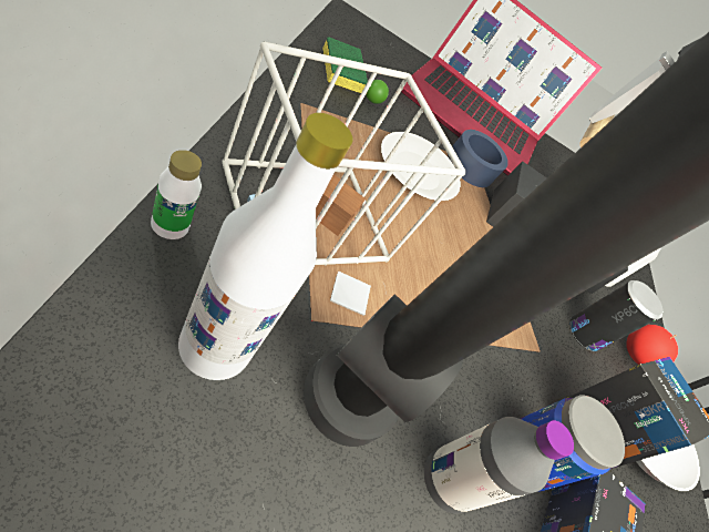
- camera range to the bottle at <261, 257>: 330 mm
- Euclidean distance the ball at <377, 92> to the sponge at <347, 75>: 62 mm
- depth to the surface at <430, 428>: 557 mm
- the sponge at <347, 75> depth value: 865 mm
